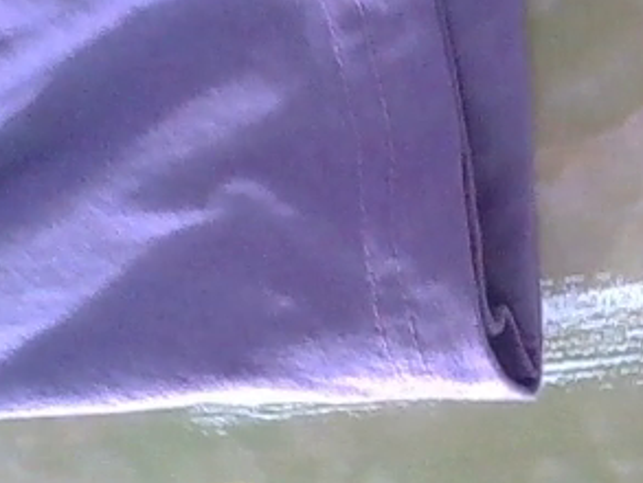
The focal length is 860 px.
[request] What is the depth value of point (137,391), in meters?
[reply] 0.200 m.
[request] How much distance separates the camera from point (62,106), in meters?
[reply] 0.176 m.
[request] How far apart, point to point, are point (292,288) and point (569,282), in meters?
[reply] 0.057 m.
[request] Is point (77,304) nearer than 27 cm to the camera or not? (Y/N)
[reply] Y.
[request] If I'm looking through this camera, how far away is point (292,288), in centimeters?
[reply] 18.2 cm.
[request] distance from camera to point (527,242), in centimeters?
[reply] 16.3 cm.
